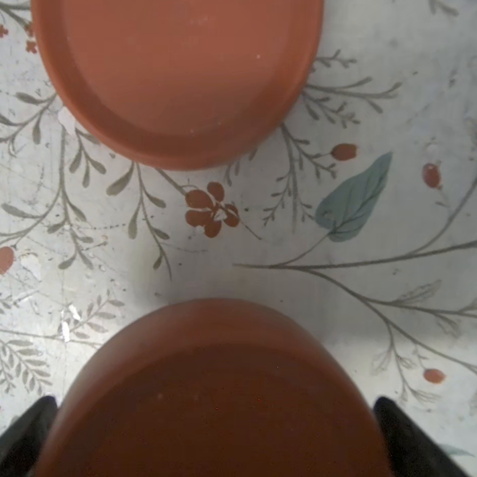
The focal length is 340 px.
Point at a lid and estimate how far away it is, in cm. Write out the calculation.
Location: (178, 13)
Opposite edges: (39, 45), (317, 45)
Apparent span = 317 − 39 = 278 px
Real span ≈ 7.9 cm
Distance from the camera = focal length × real span ÷ apparent span = 340 × 7.9 ÷ 278 = 9.7 cm
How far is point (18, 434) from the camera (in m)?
0.080
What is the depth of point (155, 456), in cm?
6.7
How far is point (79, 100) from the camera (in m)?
0.101
